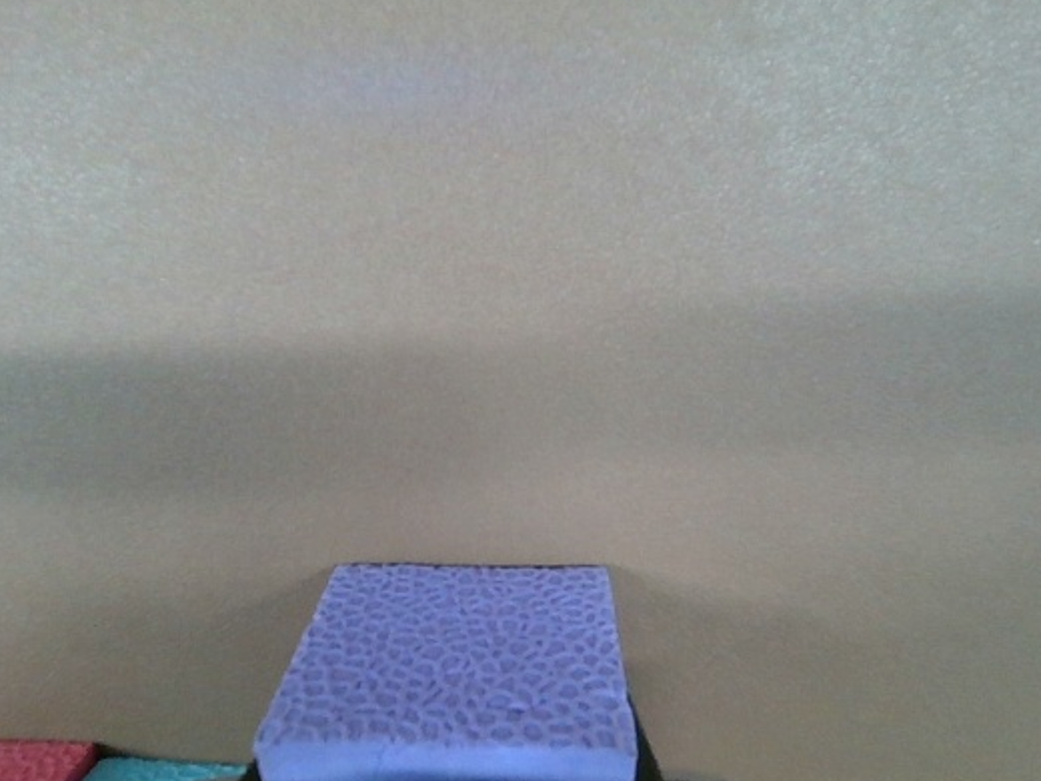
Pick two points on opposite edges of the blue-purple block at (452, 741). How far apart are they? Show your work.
Real size ≈ 6.0 cm
Endpoints: (257, 741), (635, 741)
Apparent size = 635 - 257 = 378 px
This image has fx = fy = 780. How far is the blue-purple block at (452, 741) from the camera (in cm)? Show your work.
Distance = focal length * real size / apparent size = 780 * 6.0 / 378 = 12.4 cm
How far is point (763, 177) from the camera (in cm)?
15.2
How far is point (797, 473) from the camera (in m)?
0.17
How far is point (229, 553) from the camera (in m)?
0.17
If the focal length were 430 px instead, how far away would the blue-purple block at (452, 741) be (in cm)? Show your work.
Distance = focal length * real size / apparent size = 430 * 6.0 / 378 = 6.8 cm
